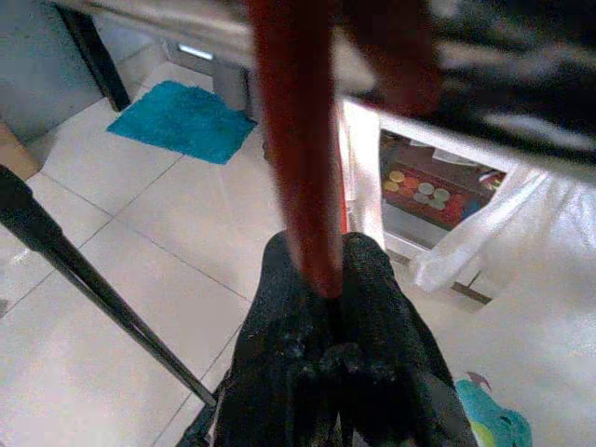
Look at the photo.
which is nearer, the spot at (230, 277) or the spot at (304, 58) The spot at (304, 58)
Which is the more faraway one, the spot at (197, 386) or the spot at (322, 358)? The spot at (197, 386)
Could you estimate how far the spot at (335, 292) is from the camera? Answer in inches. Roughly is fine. ~3 in
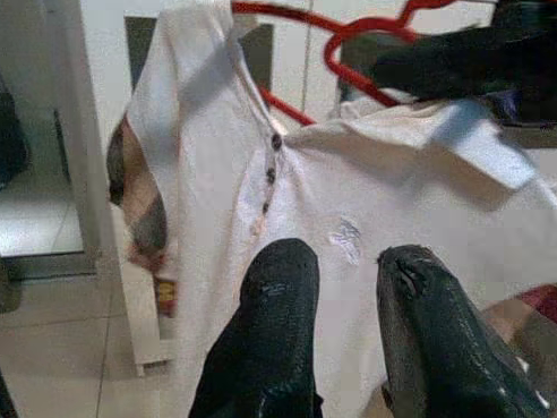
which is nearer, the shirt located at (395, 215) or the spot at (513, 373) The spot at (513, 373)
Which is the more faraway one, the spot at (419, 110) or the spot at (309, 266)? The spot at (419, 110)
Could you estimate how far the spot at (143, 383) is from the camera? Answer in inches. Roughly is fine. ~41 in
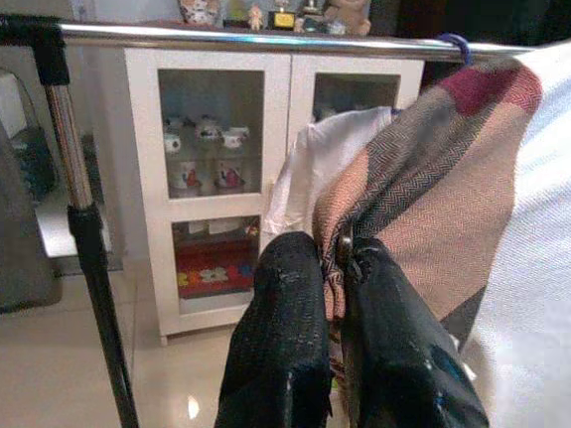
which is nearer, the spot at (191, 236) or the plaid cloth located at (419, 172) The plaid cloth located at (419, 172)
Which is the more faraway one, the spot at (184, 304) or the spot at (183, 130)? The spot at (184, 304)
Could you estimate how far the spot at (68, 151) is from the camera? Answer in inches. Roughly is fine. ~17 in
